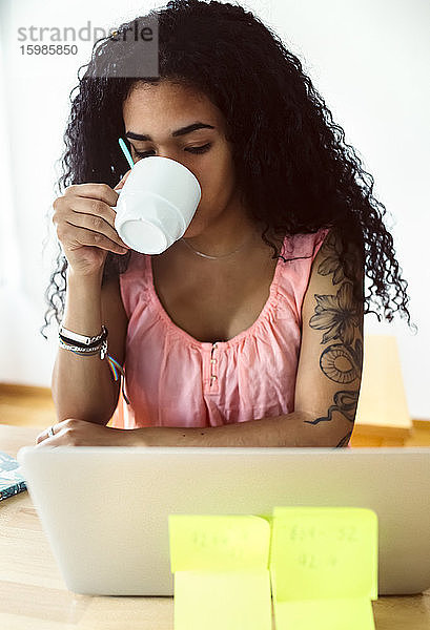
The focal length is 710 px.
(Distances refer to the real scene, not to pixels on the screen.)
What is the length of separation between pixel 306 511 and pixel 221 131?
2.25 ft

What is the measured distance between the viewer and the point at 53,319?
1.98 meters

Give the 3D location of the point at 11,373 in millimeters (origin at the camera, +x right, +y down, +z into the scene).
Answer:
(-828, 237, 2879)

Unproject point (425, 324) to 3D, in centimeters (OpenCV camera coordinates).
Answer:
(40, 2, 136)

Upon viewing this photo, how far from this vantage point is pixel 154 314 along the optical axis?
49.1 inches

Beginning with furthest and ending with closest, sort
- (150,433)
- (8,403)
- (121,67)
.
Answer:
(8,403)
(121,67)
(150,433)

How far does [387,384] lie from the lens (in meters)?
1.46

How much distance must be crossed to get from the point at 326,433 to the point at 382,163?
0.51 m

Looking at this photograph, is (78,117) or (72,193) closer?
(72,193)

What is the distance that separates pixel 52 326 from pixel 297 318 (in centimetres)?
113

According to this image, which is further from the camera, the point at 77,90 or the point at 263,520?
the point at 77,90

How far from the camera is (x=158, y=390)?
4.10 feet

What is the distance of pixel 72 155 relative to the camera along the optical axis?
1.31 m

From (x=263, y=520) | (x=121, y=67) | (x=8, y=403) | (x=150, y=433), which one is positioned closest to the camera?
(x=263, y=520)

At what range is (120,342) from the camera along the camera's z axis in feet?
4.19

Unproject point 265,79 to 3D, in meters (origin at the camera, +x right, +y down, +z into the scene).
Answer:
(0.08, -0.38, 1.16)

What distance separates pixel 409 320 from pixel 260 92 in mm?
516

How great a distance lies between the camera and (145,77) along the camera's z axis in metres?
1.11

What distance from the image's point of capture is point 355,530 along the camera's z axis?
0.65 m

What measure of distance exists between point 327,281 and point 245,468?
59 cm

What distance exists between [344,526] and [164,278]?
28.0 inches

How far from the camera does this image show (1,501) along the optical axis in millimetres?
932

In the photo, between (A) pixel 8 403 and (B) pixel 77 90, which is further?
(A) pixel 8 403
